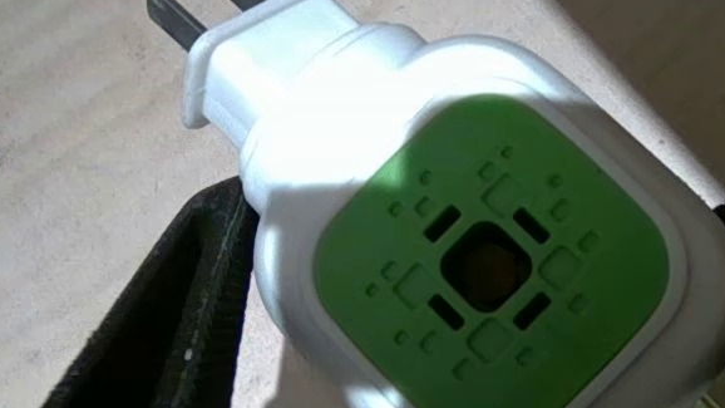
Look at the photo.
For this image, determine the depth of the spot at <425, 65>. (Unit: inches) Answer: 4.0
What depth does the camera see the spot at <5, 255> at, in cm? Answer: 21.3
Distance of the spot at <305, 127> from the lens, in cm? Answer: 10.4
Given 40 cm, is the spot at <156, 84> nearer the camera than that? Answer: Yes.
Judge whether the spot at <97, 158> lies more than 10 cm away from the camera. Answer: Yes.
